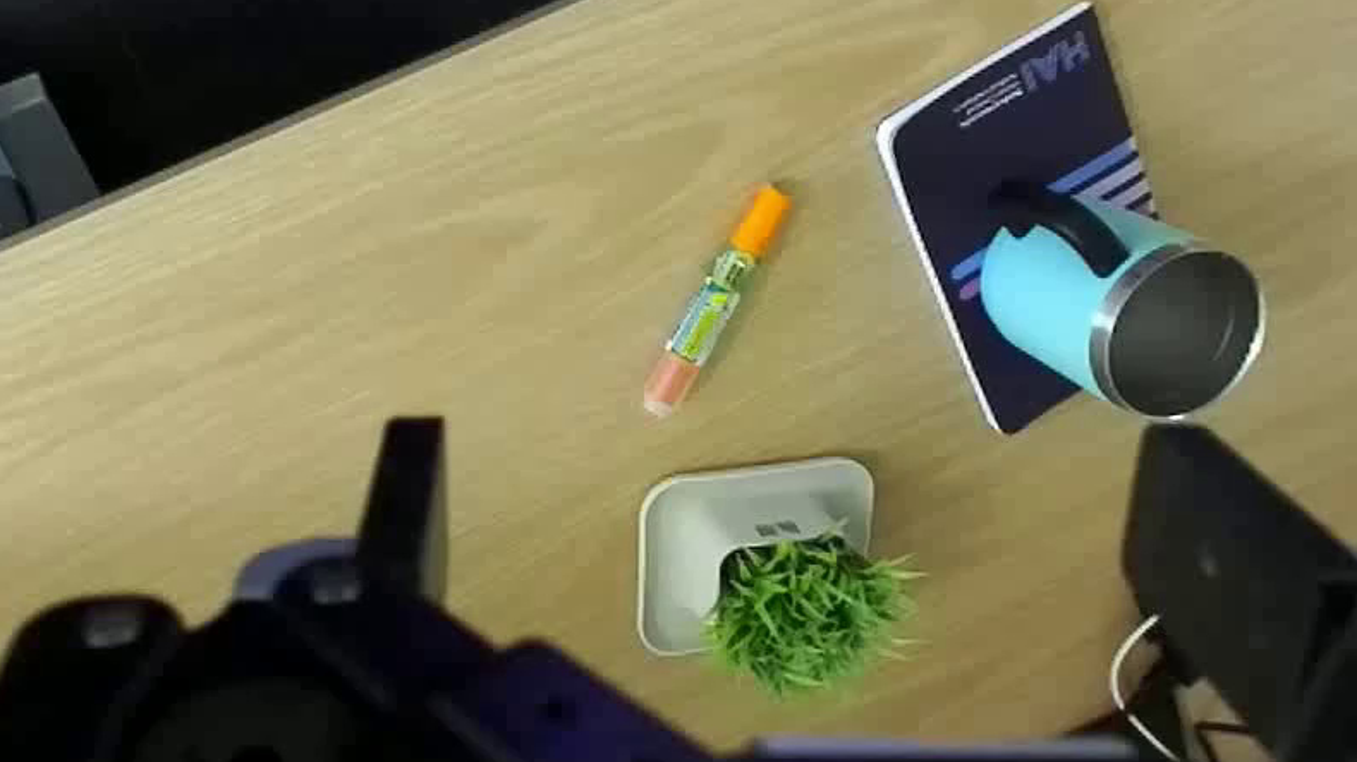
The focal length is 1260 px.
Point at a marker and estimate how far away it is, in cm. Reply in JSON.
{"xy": [718, 294], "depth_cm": 65.9}
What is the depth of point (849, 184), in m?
0.667
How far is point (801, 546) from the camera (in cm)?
67.6
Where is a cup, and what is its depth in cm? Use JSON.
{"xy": [1122, 302], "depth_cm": 60.9}
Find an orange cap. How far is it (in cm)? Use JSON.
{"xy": [756, 230], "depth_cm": 65.0}
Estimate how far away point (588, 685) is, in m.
0.093
